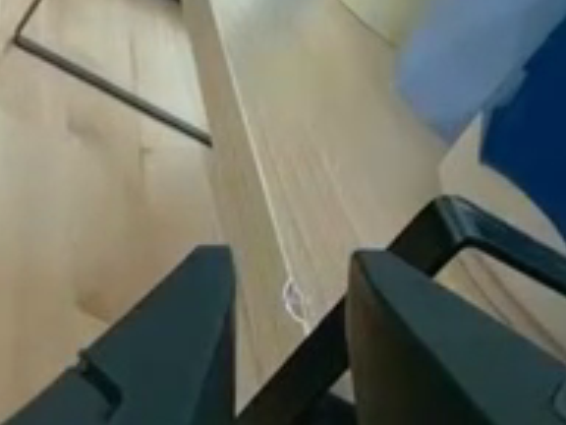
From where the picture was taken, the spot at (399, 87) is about 0.324 meters away.
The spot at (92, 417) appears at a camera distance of 0.066 meters.
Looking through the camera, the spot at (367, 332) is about 0.096 meters away.
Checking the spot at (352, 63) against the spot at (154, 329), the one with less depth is the spot at (154, 329).
